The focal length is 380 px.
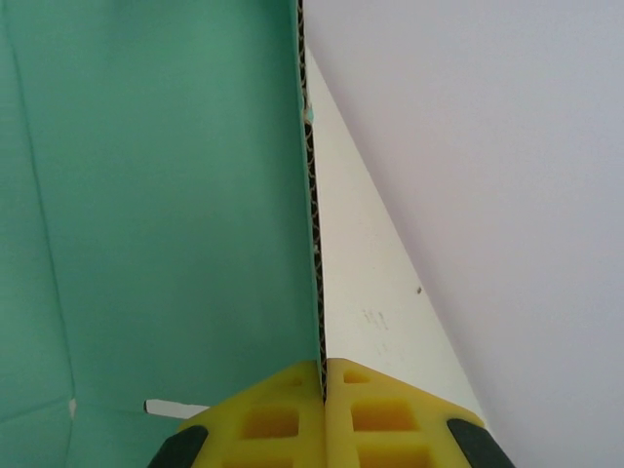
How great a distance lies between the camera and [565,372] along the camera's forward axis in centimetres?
44.2

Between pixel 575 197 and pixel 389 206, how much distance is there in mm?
202

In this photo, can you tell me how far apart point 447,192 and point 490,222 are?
0.06m

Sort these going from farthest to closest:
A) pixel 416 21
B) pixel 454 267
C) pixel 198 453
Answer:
pixel 454 267 → pixel 416 21 → pixel 198 453

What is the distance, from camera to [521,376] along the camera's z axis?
472 mm

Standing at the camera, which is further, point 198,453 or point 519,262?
point 519,262

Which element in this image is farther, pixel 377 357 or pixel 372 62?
pixel 372 62

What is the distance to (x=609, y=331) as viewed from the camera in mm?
407

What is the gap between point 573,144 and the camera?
37.4 centimetres

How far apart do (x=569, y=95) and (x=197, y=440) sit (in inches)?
17.20

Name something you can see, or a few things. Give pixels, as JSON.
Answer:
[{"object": "box", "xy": [147, 195]}]

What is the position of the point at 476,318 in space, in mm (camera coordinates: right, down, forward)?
(205, 107, 479)

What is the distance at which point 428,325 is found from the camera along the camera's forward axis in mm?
486

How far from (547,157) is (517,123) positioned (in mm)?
47

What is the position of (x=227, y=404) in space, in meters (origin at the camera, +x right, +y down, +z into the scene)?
(-0.016, 0.032, 0.072)

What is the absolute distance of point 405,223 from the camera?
1.612 ft

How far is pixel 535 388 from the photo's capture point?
0.47m

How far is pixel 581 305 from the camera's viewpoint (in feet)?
1.36
